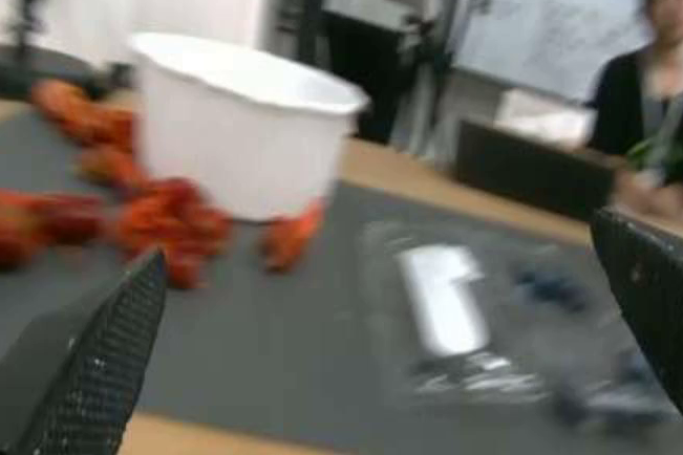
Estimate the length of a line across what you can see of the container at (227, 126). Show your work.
True size ≈ 18.2 cm
Edge pixels: (139, 97), (338, 164)
Size in the image = √((338 − 139)² + (164 − 97)²) = 210 px
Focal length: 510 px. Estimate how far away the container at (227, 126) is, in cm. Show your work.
Distance = focal length × true size / size in the image = 510 × 18.2 / 210 = 44.2 cm
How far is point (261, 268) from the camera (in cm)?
38.6
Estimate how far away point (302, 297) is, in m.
0.367
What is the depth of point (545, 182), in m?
0.736
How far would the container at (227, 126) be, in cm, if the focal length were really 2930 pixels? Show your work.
Distance = focal length × true size / size in the image = 2930 × 18.2 / 210 = 253.9 cm
